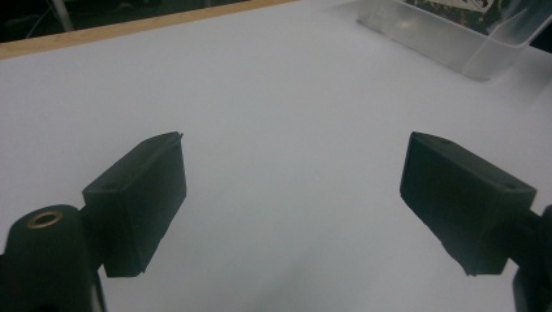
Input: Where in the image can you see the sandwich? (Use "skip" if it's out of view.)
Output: skip
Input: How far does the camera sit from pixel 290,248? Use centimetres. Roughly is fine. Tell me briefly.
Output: Its depth is about 18 centimetres.
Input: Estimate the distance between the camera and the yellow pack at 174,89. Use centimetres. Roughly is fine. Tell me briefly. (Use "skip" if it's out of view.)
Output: skip
